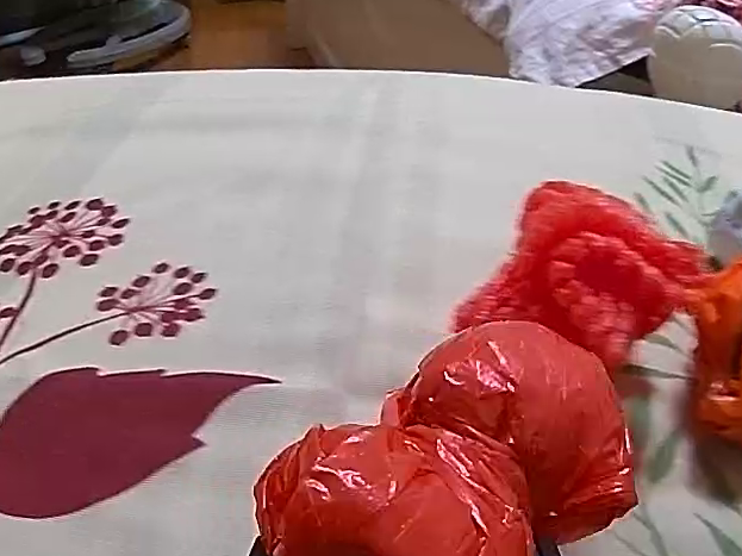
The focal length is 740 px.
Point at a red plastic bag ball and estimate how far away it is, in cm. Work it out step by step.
Pixel: (513, 386)
Endpoints: (437, 347), (637, 500)
Apparent size = sqrt((637 - 437)^2 + (500 - 347)^2) = 252 px
Actual size ≈ 4.4 cm
Distance from the camera = focal length * actual size / apparent size = 740 * 4.4 / 252 = 12.9 cm
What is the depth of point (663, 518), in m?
0.175
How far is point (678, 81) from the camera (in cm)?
55.2
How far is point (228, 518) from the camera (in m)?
0.169
